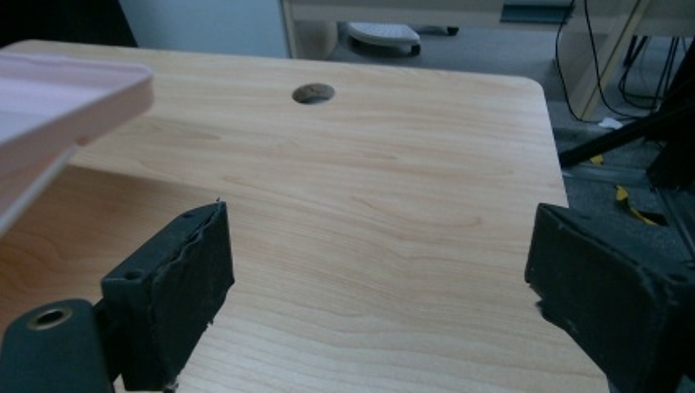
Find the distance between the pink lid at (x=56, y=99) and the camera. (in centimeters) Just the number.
26.5
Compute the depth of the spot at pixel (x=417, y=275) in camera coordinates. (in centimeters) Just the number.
23.1
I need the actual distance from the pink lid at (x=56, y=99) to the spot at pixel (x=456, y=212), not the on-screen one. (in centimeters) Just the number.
31.3
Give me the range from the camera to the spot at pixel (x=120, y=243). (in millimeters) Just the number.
263
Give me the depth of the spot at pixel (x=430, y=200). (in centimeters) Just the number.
28.1
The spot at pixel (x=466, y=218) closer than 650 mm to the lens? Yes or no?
yes
